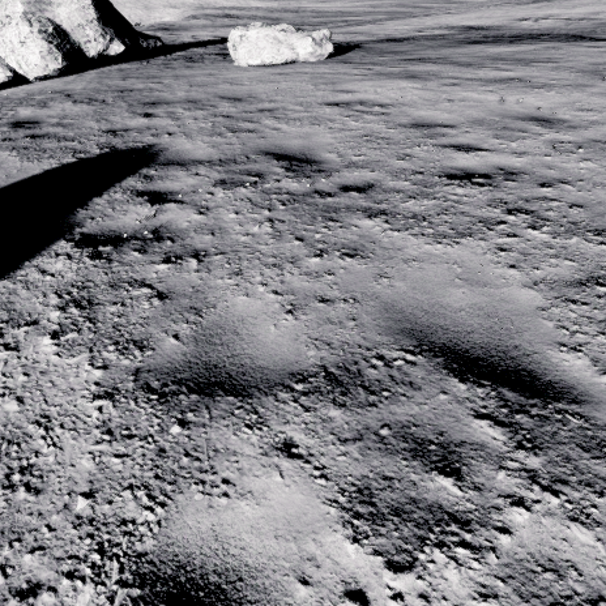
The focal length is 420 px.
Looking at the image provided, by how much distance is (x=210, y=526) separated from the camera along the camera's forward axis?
197cm

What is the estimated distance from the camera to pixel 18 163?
585cm

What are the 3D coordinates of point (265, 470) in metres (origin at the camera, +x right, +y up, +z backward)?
(-0.18, -0.82, -2.15)

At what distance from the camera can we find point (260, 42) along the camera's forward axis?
1217cm

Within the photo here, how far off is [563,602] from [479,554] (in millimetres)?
309

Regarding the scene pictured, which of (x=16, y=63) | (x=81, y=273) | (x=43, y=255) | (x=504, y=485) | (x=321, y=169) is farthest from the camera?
(x=16, y=63)

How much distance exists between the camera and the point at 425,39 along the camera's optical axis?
1579cm

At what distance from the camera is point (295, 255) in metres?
3.68

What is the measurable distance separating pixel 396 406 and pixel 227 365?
3.48 ft

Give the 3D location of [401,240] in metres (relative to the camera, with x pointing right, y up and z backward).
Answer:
(0.91, 0.59, -3.82)

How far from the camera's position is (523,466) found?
212cm

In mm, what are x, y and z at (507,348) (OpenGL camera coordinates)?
(1326, -280, -2736)

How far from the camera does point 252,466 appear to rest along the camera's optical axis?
2171mm

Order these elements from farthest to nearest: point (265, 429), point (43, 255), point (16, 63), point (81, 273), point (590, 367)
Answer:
point (16, 63), point (43, 255), point (81, 273), point (590, 367), point (265, 429)

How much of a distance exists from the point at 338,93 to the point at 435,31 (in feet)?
42.2

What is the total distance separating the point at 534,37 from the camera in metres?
13.8

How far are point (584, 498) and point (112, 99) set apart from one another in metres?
10.7

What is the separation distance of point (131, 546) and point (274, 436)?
0.78 meters

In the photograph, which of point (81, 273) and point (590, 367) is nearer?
point (590, 367)

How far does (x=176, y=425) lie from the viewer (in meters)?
2.38

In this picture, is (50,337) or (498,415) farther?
(50,337)

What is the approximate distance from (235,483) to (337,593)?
638 mm
